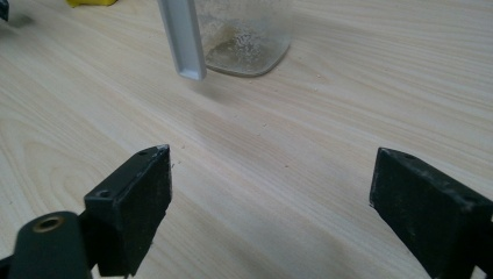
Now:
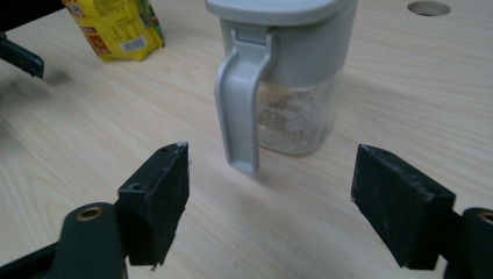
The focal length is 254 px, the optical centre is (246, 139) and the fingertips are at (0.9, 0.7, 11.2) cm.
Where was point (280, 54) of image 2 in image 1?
out of view
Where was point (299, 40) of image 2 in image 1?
out of view
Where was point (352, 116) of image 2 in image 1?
[306, 46]
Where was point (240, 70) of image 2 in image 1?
out of view
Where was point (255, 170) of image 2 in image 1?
[201, 77]
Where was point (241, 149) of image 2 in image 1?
[187, 59]
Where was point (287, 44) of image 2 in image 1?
out of view
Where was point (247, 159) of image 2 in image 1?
[193, 68]
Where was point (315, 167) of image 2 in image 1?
[267, 86]
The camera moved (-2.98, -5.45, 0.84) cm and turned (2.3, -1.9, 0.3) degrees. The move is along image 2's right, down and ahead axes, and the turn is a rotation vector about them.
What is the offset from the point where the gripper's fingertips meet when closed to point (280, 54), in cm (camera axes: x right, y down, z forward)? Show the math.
In image 1: out of view, so can't triangulate
Depth ~ 13.4 cm
Right of the camera = (x - centre x) * depth / focal length = (280 - 246) * 13.4 / 254 = 1.8 cm
Down from the camera = (y - centre y) * depth / focal length = (54 - 139) * 13.4 / 254 = -4.5 cm
From the fingertips = (right, down, depth) - fingertips = (1.8, -4.5, 13.4) - (0.9, 0.7, 11.2) = (0.9, -5.2, 2.2) cm
Between the fingers? no
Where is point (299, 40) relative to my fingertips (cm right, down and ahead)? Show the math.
In image 1: out of view, so can't triangulate
Depth ~ 12.7 cm
Right of the camera = (x - centre x) * depth / focal length = (299 - 246) * 12.7 / 254 = 2.6 cm
Down from the camera = (y - centre y) * depth / focal length = (40 - 139) * 12.7 / 254 = -5.0 cm
From the fingertips = (right, down, depth) - fingertips = (2.6, -5.0, 12.7) - (0.9, 0.7, 11.2) = (1.7, -5.7, 1.5) cm
Between the fingers? no
